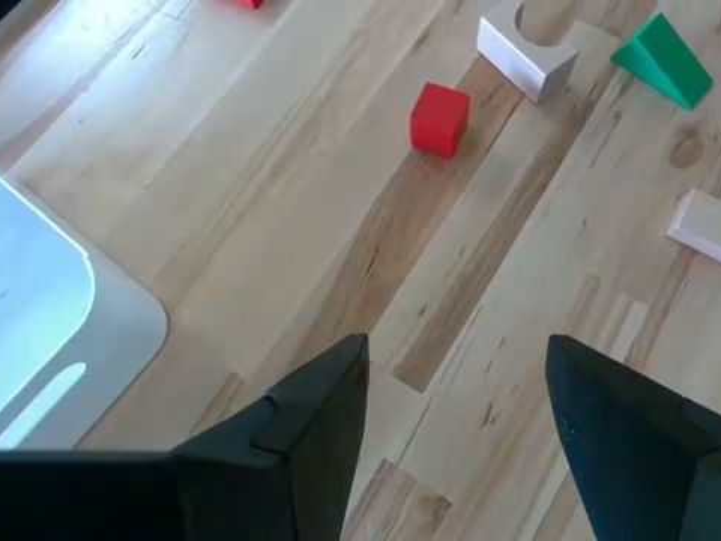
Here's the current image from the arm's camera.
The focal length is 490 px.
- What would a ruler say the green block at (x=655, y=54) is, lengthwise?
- 0.063 metres
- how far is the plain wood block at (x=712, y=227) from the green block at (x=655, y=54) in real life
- 0.120 metres
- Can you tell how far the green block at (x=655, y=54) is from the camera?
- 0.313 metres
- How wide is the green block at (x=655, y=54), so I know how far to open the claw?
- 0.033 metres
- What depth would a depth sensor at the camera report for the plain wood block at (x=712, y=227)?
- 0.283 metres
